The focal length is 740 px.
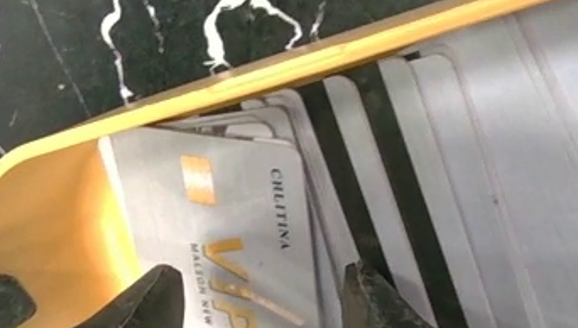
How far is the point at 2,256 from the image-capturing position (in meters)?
0.17

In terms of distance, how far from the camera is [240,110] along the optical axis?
152 millimetres

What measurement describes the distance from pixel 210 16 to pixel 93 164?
0.05m

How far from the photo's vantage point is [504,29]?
12.3 centimetres

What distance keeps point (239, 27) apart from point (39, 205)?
0.06m

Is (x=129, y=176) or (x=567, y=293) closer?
(x=567, y=293)

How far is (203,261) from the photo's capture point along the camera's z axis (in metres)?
0.17

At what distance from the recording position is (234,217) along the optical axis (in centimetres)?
15.9

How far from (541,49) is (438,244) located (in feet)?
0.14

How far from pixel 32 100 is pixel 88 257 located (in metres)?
0.05

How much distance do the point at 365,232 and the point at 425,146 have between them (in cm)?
2.3

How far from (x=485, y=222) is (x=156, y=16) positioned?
0.292ft

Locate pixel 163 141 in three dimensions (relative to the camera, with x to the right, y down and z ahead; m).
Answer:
(-0.027, -0.005, 0.161)

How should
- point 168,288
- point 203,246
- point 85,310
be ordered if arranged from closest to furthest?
1. point 168,288
2. point 203,246
3. point 85,310

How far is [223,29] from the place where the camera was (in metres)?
0.17

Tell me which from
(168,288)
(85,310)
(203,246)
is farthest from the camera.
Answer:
(85,310)

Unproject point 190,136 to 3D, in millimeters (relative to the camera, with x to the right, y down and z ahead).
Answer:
(-21, -6, 156)

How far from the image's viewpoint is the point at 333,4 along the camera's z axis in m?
0.15

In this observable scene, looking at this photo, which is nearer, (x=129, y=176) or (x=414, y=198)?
(x=414, y=198)

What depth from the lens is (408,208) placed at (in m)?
0.14

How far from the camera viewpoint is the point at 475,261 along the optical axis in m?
0.14

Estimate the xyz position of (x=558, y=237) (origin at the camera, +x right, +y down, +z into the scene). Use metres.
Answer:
(0.048, 0.013, 0.130)

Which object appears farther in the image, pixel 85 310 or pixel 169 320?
pixel 85 310
